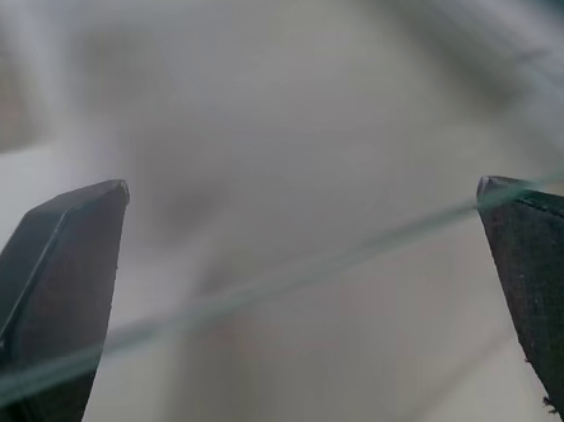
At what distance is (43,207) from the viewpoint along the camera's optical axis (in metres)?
0.075

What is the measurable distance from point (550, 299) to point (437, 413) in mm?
43

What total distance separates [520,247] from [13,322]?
80 millimetres

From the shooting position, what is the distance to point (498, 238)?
97 mm

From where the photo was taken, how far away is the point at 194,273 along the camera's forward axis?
0.120 meters

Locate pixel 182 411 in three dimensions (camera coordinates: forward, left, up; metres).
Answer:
(0.102, 0.020, -0.040)

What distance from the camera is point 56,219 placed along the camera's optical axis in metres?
0.071

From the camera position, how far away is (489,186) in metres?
0.101

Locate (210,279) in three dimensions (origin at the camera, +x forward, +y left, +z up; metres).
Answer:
(0.119, 0.017, -0.016)

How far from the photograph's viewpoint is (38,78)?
0.167m

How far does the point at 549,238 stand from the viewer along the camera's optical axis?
0.083 metres

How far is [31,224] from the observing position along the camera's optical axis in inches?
2.76

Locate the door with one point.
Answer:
(246, 301)

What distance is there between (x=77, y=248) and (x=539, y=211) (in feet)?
0.239

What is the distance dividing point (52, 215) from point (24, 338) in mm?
20
